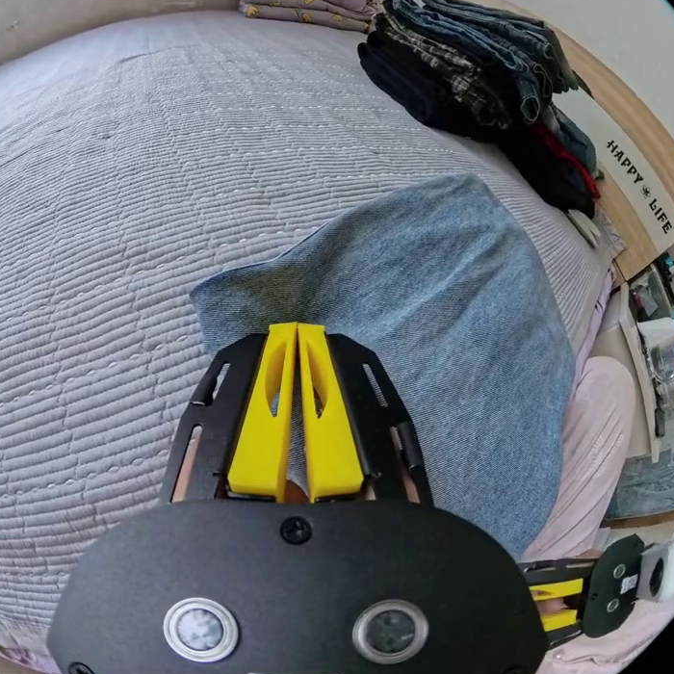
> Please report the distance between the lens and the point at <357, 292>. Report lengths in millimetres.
about 185 mm
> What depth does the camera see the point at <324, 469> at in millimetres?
about 67 mm
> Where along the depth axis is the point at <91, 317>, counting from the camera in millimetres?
about 146 mm
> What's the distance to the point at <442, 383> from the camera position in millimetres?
about 176 mm
